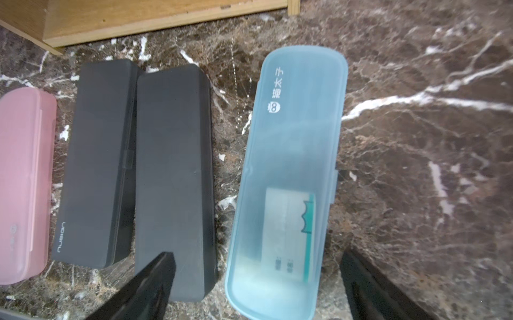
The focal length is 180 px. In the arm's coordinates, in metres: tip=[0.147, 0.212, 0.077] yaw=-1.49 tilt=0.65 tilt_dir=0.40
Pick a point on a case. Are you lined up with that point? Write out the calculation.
Case: at (289, 172)
Spot straight below the gripper: (270, 237)
Gap right in the image ~ 0.016 m
Gap up in the image ~ 0.050 m
Image right, in the arm's axes = (cos(yaw), sin(yaw)) = (cos(-1.49), sin(-1.49)) = (0.081, -0.997)
Image up, in the arm's axes = (-sin(yaw), cos(yaw)) = (0.997, 0.081)
Move = gap right * image right + gap up * image up = 0.016 * (0.081, -0.997) + 0.050 * (0.997, 0.081) = (0.051, -0.012) m
Target = tip + move = (0.147, 0.212) + (0.051, -0.012) = (0.198, 0.200) m
Distance to move = sqrt(0.051**2 + (-0.012)**2) = 0.052 m
Lined up (within 0.02 m)? 0.052 >= 0.02, so no
